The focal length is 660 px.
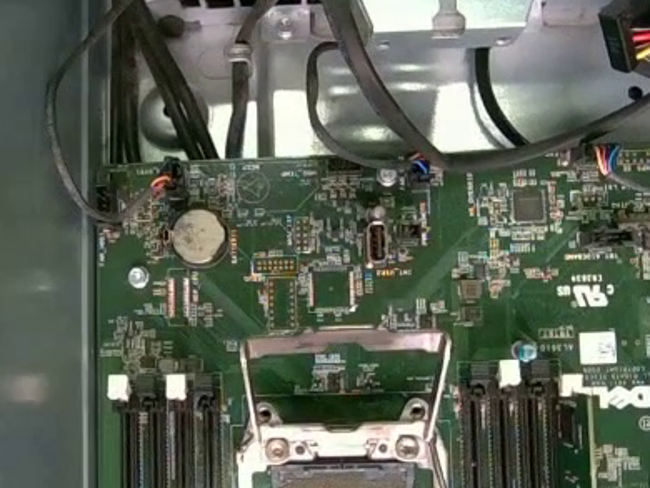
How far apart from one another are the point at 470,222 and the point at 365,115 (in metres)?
0.061

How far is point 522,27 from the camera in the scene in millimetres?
176

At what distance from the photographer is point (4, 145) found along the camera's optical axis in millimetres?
180

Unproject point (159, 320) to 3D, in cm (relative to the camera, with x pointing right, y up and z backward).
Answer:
(-6.2, -2.9, -24.3)

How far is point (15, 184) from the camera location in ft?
0.612

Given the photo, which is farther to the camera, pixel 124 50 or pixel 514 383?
pixel 124 50

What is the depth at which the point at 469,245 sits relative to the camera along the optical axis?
0.249 m

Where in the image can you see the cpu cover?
[347,340]

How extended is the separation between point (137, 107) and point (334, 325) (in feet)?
0.395

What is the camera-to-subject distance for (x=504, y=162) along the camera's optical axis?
24.5 centimetres

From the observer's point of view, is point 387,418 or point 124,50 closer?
point 387,418

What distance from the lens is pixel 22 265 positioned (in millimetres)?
189

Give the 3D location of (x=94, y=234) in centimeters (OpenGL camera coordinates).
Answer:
(-8.8, 0.4, -24.8)

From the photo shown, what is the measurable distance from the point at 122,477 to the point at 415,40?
6.94 inches

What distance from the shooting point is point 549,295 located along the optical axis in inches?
9.71

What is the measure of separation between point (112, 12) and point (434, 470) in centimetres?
20.0

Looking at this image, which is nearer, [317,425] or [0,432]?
[0,432]

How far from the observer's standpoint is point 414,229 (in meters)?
0.244
